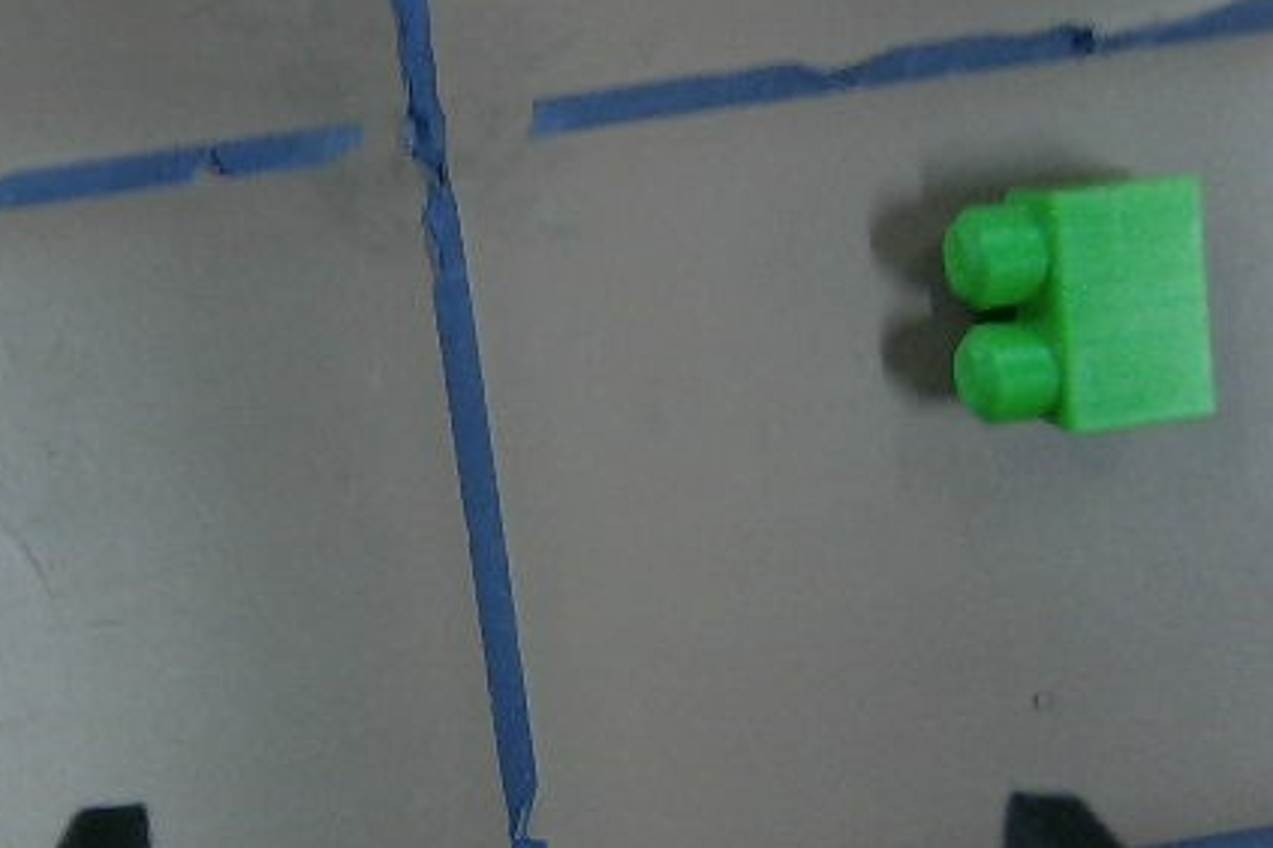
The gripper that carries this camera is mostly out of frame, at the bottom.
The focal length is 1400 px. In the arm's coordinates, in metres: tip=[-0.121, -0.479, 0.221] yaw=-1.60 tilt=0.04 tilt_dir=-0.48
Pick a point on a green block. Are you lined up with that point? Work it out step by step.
Green block: at (1084, 278)
Where the gripper would land: (496, 479)
Error right in the image ≈ 0.146 m
Error up in the image ≈ 0.054 m
Image right, in the arm's axes = (cos(yaw), sin(yaw)) = (cos(-1.60), sin(-1.60)) = (-0.029, -1.000)
Image up, in the arm's axes = (-sin(yaw), cos(yaw)) = (1.000, -0.029)
Move = error right * image right + error up * image up = 0.146 * (-0.029, -1.000) + 0.054 * (1.000, -0.029) = (0.050, -0.148) m
New position = tip + move = (-0.121, -0.479) + (0.050, -0.148) = (-0.071, -0.627) m
Length of the move = sqrt(0.050^2 + (-0.148)^2) = 0.156 m
Lined up (within 0.02 m)? 0.156 >= 0.02, so no
